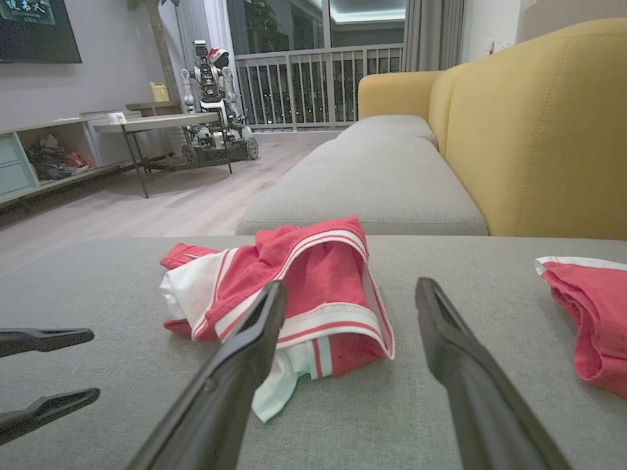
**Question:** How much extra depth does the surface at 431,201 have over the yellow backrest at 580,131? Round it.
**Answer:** about 0.2 m

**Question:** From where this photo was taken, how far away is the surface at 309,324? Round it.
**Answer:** about 0.2 m

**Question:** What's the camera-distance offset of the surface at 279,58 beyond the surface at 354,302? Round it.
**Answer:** about 3.8 m

